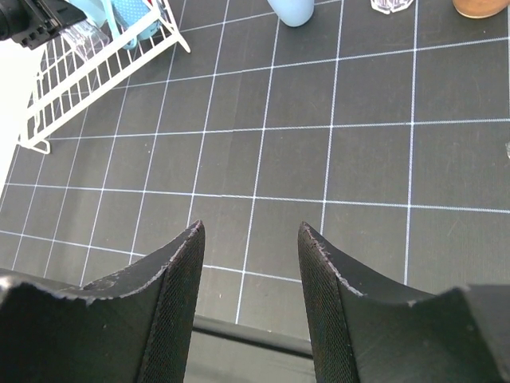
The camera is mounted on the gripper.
The gripper's remaining advance to be level with the light blue tumbler at (295, 12) is 42.9 cm.
The side-to-side move that centers the gripper on the light blue tumbler at (295, 12) is 6.0 cm to the right.
